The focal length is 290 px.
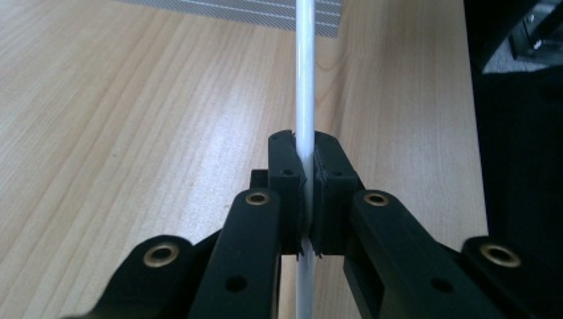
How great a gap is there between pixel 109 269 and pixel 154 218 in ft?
0.098

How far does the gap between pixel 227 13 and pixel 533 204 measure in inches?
9.16

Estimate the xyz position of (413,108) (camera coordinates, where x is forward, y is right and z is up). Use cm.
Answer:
(18.2, 8.4, 3.3)

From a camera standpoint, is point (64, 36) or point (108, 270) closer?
point (108, 270)

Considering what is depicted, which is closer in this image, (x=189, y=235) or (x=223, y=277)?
(x=223, y=277)

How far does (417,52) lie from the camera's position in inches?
8.05

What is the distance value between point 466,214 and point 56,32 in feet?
0.949

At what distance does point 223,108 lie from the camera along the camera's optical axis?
17.9 cm

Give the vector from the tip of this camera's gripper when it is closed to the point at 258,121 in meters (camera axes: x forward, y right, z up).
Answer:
(0.064, -0.024, 0.025)

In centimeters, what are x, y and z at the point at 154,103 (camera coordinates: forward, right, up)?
(17.9, -7.9, 3.5)

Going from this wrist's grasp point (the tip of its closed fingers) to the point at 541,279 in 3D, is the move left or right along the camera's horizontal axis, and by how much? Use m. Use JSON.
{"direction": "right", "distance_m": 0.039}

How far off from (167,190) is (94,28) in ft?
0.467

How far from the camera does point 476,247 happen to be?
6.1cm

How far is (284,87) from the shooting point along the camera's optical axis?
7.39 inches

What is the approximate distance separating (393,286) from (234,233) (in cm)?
3.4

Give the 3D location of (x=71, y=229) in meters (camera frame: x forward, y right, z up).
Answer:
(0.144, -0.106, -0.035)

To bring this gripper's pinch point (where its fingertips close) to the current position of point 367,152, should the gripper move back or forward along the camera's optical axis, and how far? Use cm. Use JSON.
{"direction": "forward", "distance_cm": 5.6}

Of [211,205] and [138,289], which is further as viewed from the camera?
[211,205]

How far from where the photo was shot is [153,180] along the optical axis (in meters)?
0.157

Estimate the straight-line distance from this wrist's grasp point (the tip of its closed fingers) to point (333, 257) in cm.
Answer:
5.7

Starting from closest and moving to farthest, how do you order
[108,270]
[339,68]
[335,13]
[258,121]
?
1. [108,270]
2. [258,121]
3. [339,68]
4. [335,13]

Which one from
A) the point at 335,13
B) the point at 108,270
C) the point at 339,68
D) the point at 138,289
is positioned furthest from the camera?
the point at 335,13

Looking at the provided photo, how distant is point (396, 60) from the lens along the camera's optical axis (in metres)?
0.200

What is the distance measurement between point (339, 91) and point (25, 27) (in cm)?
22.6

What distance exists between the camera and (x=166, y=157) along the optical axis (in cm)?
16.3

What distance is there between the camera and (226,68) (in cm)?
19.3

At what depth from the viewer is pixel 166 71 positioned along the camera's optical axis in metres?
0.190
